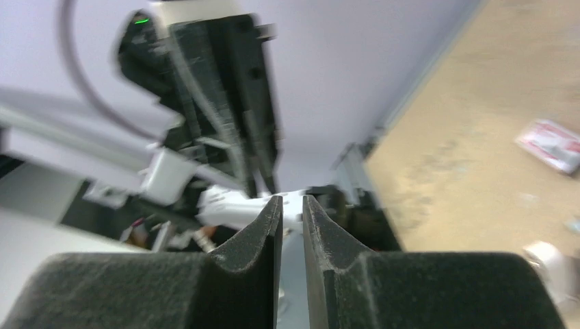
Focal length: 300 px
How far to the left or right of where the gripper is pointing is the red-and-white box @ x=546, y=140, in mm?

280 millimetres right.

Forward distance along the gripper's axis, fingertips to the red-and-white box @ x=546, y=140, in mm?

147 millimetres.

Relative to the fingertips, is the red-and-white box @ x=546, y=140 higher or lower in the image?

Higher.

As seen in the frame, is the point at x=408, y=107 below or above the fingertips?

Above.

